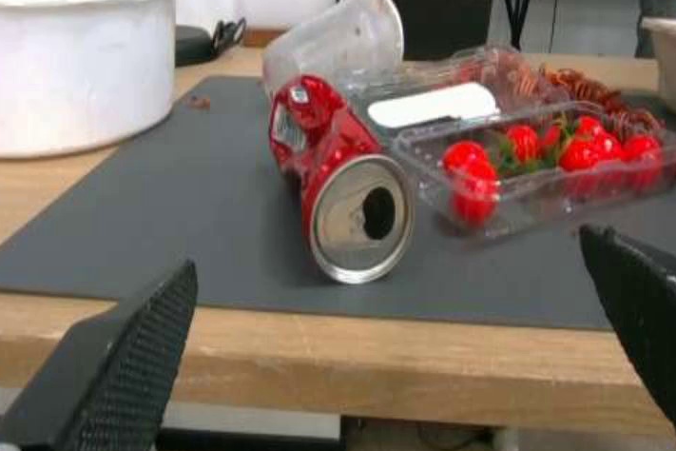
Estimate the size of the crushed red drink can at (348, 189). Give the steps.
True size ≈ 13.3 cm
Endpoints: (304, 75), (382, 275)
Apparent size = √((382 − 304)² + (275 − 75)²) = 215 px
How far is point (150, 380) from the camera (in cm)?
9.2
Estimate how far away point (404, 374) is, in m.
0.193
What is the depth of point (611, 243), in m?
0.107
